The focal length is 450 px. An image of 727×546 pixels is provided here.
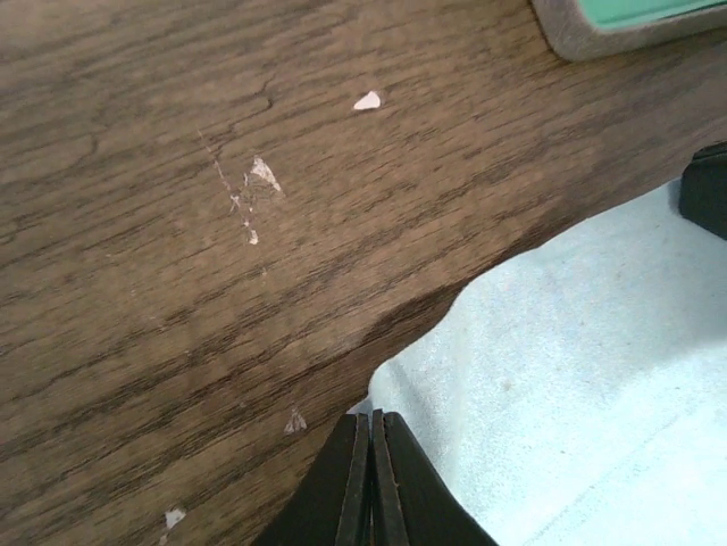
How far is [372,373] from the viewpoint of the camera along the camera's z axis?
0.12m

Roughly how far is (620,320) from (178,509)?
0.423 ft

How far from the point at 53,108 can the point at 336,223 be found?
7.5cm

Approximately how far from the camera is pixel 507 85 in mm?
139

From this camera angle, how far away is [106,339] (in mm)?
103

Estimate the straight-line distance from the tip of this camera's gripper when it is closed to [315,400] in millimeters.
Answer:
22

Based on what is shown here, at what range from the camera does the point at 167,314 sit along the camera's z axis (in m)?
0.11

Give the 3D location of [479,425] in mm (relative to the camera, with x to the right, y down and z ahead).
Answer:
(30, 40, 119)

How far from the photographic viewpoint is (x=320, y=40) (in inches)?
4.99

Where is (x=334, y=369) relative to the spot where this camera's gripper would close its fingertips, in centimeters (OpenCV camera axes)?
(-0.9, -1.1, 1.9)

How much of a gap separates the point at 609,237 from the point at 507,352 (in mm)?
49

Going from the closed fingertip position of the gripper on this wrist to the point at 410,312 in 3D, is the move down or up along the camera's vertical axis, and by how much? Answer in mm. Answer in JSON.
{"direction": "up", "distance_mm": 25}

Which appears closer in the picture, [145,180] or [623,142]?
[145,180]

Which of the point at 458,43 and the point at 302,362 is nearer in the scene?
the point at 302,362

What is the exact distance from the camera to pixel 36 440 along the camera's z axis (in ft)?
0.32

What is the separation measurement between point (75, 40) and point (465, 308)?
122 mm

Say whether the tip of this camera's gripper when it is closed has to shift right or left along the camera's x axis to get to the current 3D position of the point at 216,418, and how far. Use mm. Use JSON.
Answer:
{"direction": "left", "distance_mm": 37}

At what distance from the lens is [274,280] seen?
114 mm

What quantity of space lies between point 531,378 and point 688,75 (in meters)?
0.12

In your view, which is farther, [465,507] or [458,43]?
[458,43]

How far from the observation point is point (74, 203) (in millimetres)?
106

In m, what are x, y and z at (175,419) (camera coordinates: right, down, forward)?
(-0.045, 0.033, 0.104)

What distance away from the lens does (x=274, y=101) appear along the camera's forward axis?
121 millimetres

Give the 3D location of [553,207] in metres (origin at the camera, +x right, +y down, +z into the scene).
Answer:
(0.057, -0.021, 0.136)

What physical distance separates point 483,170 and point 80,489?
0.13 metres
